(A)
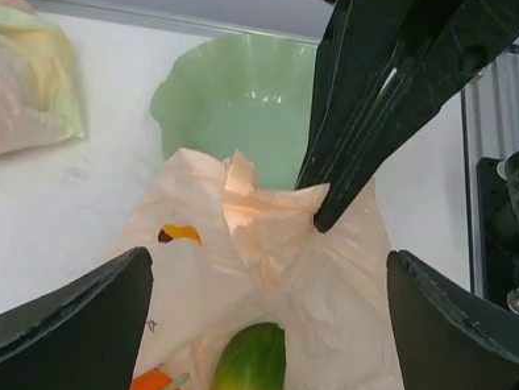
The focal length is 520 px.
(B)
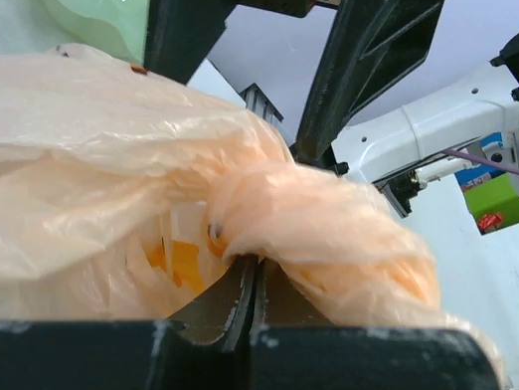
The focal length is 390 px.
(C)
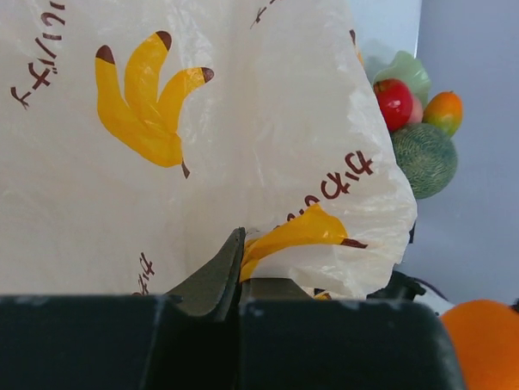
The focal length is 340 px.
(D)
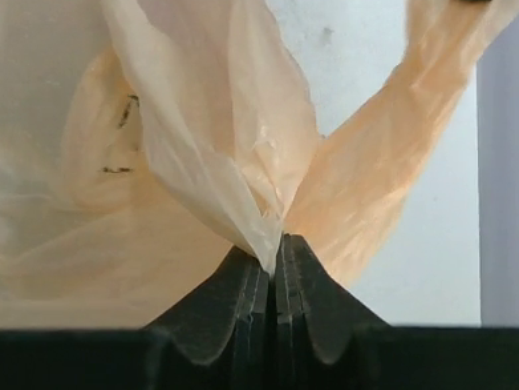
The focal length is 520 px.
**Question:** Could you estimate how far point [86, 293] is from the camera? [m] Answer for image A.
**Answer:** In camera coordinates, point [86, 293] has a depth of 0.108 m.

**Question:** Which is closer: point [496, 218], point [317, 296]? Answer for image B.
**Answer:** In the depth comparison of point [496, 218] and point [317, 296], the closer one is point [317, 296].

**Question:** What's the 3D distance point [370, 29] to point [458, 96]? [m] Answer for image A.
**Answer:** The distance from point [370, 29] to point [458, 96] is 0.571 m.

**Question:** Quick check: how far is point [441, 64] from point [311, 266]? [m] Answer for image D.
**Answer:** The Euclidean distance from point [441, 64] to point [311, 266] measures 0.091 m.

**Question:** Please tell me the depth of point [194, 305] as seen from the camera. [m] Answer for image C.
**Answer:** The image puts point [194, 305] at a depth of 0.070 m.

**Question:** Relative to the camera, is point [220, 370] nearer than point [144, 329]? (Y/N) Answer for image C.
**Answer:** N

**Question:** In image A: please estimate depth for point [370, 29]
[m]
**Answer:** Point [370, 29] lies at roughly 0.156 m from the camera.

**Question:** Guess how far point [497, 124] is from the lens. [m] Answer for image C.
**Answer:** The z-distance from the camera to point [497, 124] is 0.659 m.

